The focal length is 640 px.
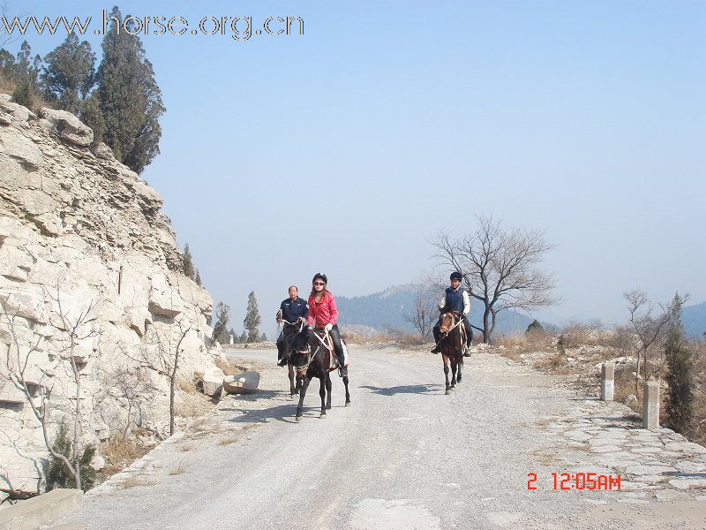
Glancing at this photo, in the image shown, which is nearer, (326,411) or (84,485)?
(84,485)

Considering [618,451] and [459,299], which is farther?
[459,299]

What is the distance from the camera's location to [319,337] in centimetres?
1323

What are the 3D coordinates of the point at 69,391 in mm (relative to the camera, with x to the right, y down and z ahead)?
(-5063, 2260, 11461)

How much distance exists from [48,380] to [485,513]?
777 centimetres

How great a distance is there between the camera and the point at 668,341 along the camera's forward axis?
14172 mm

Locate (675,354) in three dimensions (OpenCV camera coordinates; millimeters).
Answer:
(6756, 1876, 13453)

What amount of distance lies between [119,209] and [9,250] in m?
5.21

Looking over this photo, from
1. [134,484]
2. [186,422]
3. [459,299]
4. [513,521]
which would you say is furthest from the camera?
[459,299]

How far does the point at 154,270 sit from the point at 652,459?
12.5 metres

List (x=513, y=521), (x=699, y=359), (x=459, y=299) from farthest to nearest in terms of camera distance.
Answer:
(x=699, y=359), (x=459, y=299), (x=513, y=521)

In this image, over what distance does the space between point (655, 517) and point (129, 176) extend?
14.8 meters

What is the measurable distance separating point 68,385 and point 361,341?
2467cm

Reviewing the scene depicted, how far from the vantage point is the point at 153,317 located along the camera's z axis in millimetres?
15758

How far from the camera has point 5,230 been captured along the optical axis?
38.9 feet

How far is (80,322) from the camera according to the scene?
37.1 ft

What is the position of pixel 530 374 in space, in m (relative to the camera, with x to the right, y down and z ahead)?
(5.57, 3.41, 20.12)

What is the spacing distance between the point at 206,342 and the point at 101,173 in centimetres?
667

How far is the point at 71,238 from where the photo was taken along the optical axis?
45.2ft

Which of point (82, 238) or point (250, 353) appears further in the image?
point (250, 353)

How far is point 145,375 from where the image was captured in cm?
1371

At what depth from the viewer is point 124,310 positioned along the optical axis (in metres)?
14.5

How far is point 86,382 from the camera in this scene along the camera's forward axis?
12.0 meters
